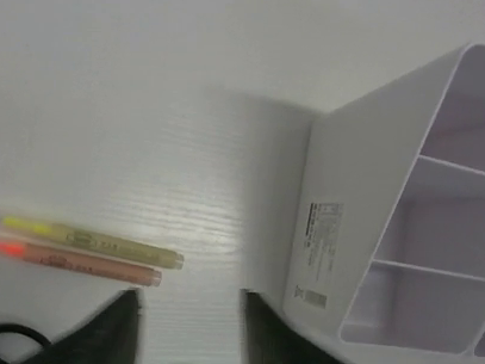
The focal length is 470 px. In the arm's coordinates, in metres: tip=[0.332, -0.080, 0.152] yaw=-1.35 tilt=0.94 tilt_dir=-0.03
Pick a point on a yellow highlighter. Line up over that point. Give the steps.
Yellow highlighter: pixel (67, 235)
Where the gripper would land: (124, 280)
Gap right in the image ≈ -0.033 m
Gap up in the image ≈ 0.027 m
Image right, in the arm's axes = (cos(yaw), sin(yaw)) = (cos(-1.35), sin(-1.35)) = (0.219, -0.976)
Image up, in the arm's axes = (-sin(yaw), cos(yaw)) = (0.976, 0.219)
Move = gap right × image right + gap up × image up = -0.033 × (0.219, -0.976) + 0.027 × (0.976, 0.219) = (0.019, 0.038) m
Target = tip + move = (0.332, -0.080) + (0.019, 0.038) = (0.351, -0.042) m
Length of the move = √(0.019² + 0.038²) = 0.042 m
Lined up to begin with (within 0.02 m)? 0.042 ≥ 0.02, so no
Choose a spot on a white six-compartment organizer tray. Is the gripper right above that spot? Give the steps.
White six-compartment organizer tray: pixel (440, 236)
Where the gripper would land: (124, 280)
Gap right in the image ≈ 0.206 m
Gap up in the image ≈ 0.026 m
Image right, in the arm's axes = (cos(yaw), sin(yaw)) = (cos(-1.35), sin(-1.35)) = (0.219, -0.976)
Image up, in the arm's axes = (-sin(yaw), cos(yaw)) = (0.976, 0.219)
Move = gap right × image right + gap up × image up = 0.206 × (0.219, -0.976) + 0.026 × (0.976, 0.219) = (0.070, -0.195) m
Target = tip + move = (0.332, -0.080) + (0.070, -0.195) = (0.402, -0.275) m
Length of the move = √(0.070² + (-0.195)²) = 0.207 m
Lined up (within 0.02 m)? 0.207 ≥ 0.02, so no
